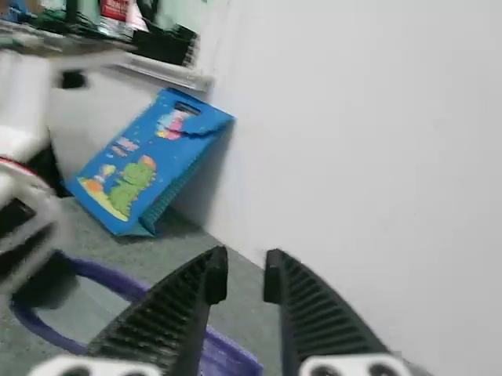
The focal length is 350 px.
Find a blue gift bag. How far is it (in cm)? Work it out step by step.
Location: (128, 184)
Edge pixels: (99, 219), (205, 104)
Apparent size = √((205 − 99)² + (219 − 104)²) = 156 px
Real size ≈ 28.7 cm
Distance from the camera = focal length × real size ÷ apparent size = 350 × 28.7 ÷ 156 = 64.4 cm
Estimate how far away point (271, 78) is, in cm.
58.8
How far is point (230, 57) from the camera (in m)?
0.647
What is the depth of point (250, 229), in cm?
58.7
